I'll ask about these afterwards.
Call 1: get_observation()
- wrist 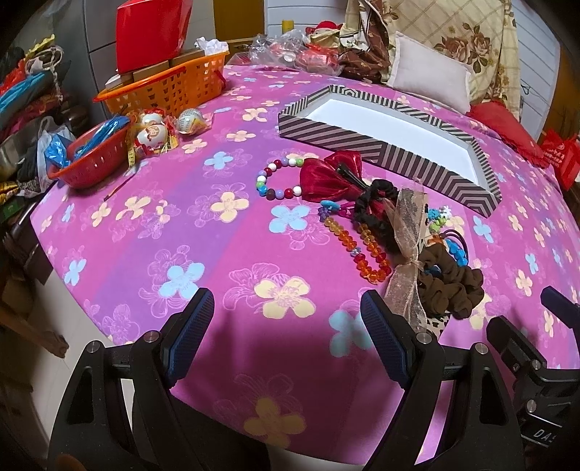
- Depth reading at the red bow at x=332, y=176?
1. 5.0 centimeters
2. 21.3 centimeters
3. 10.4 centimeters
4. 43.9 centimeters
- 2
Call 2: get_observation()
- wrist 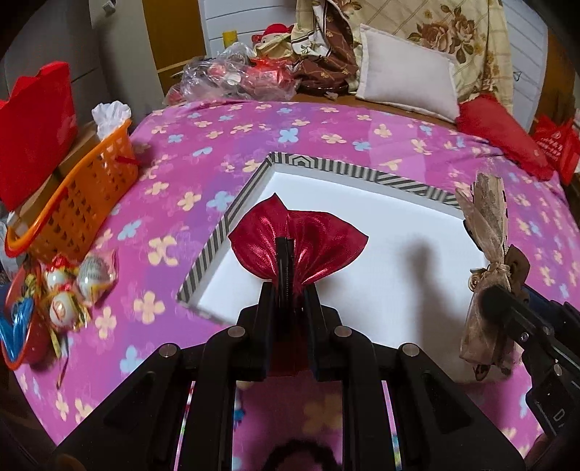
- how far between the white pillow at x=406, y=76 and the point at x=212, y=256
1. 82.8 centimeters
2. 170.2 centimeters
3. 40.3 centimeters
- 1
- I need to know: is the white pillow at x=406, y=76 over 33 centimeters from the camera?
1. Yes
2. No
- 1
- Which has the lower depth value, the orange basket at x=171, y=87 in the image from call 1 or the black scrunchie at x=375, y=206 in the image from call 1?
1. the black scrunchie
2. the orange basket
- 1
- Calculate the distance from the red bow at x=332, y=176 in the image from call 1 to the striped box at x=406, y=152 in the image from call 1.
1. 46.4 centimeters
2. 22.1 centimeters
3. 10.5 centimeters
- 3
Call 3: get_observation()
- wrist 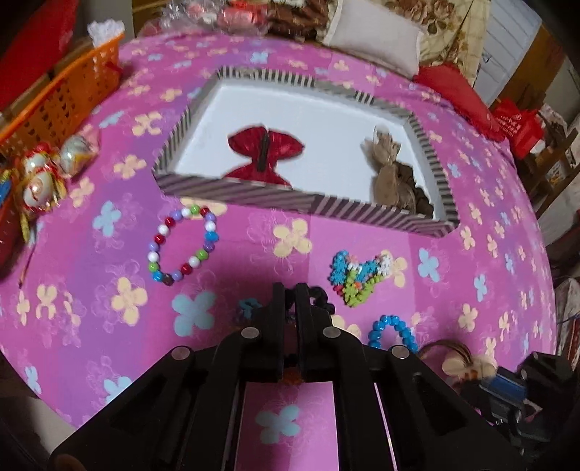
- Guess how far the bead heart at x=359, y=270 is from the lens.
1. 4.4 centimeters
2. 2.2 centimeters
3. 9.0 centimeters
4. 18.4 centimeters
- 4
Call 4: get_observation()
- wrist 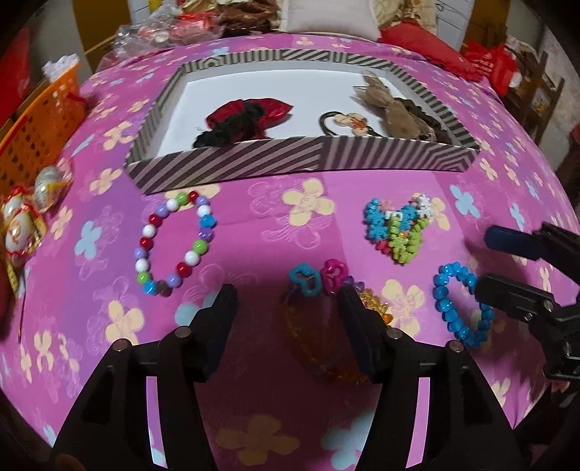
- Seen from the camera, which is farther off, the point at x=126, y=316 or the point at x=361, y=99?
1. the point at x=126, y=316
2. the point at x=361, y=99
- 2
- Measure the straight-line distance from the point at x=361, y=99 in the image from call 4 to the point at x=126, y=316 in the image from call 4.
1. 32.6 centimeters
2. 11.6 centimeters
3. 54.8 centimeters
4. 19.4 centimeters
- 1
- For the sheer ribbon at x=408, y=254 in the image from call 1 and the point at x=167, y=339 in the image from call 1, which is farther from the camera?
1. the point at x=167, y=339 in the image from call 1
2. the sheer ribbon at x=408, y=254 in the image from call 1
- 2
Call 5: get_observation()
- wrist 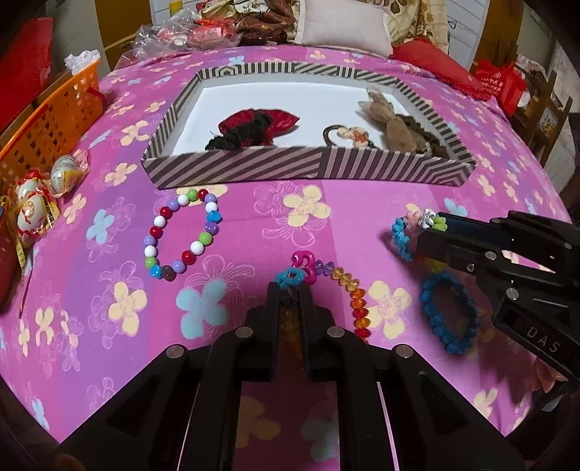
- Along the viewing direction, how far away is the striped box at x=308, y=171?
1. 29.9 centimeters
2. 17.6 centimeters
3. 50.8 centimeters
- 2
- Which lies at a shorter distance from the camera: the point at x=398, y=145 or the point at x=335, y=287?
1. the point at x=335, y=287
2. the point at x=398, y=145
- 1
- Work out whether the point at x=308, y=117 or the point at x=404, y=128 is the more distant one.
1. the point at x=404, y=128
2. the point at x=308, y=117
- 2
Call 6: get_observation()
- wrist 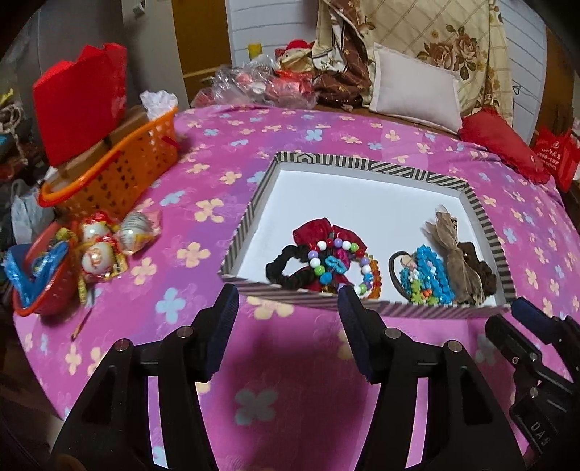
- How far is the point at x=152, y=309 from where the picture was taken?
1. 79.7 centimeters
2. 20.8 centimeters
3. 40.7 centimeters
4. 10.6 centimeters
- 2
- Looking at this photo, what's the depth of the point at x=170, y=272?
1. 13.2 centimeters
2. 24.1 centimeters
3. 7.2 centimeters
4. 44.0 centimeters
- 2
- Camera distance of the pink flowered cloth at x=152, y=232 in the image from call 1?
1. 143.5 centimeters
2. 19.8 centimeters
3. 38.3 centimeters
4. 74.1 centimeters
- 2
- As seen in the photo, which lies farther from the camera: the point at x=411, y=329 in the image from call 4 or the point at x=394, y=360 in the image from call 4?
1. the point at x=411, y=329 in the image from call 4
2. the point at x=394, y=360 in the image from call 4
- 1
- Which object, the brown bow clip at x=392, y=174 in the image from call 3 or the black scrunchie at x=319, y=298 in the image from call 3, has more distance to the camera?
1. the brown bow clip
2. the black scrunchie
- 1
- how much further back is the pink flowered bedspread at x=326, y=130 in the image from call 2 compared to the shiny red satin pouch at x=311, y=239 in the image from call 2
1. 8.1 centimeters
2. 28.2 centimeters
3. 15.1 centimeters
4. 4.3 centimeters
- 2
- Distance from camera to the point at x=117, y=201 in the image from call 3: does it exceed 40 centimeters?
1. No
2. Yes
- 1
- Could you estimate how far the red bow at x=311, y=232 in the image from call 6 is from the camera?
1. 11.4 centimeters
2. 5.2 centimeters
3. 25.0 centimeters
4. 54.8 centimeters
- 3
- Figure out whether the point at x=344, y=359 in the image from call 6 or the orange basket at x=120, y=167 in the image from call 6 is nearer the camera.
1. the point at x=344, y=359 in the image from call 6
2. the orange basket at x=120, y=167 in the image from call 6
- 1
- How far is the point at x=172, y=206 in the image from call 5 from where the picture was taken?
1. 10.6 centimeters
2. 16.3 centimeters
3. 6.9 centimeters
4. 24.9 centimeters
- 2
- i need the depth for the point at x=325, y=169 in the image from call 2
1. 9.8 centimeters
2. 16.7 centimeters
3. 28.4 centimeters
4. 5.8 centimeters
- 3
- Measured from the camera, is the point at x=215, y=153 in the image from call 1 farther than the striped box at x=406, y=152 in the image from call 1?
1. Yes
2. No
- 1
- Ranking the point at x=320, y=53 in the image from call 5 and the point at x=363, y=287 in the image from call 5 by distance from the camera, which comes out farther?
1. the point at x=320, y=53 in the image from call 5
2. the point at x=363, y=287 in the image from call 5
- 1
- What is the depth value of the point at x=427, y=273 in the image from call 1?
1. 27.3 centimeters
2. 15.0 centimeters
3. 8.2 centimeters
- 2
